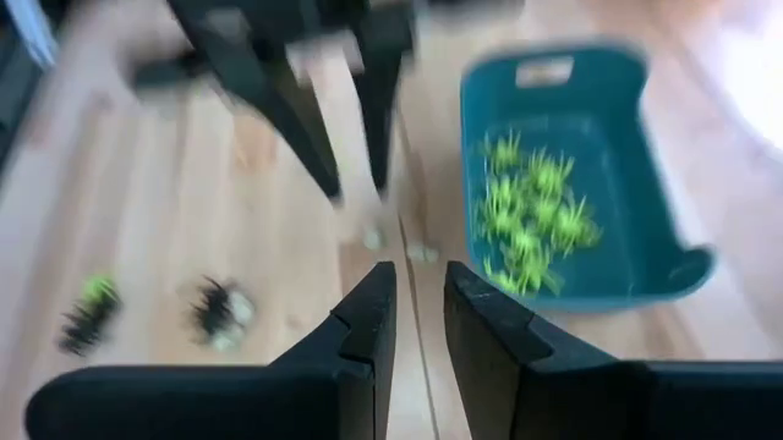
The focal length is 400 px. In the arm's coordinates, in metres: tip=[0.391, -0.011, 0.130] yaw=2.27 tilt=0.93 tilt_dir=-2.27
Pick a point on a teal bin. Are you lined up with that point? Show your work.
Teal bin: pixel (558, 95)
Spot straight below the gripper: (462, 370)
Error right in the image ≈ 0.081 m
Error up in the image ≈ 0.166 m
Image right, in the arm's axes = (cos(yaw), sin(yaw)) = (cos(2.27), sin(2.27)) = (-0.644, 0.765)
Image up, in the arm's axes = (-sin(yaw), cos(yaw)) = (-0.765, -0.644)
Move = error right × image right + error up × image up = 0.081 × (-0.644, 0.765) + 0.166 × (-0.765, -0.644) = (-0.179, -0.045) m
New position = tip + move = (0.391, -0.011) + (-0.179, -0.045) = (0.212, -0.056) m
Distance to move = √((-0.179)² + (-0.045)²) = 0.185 m
Lined up (within 0.02 m)? 0.185 ≥ 0.02, so no
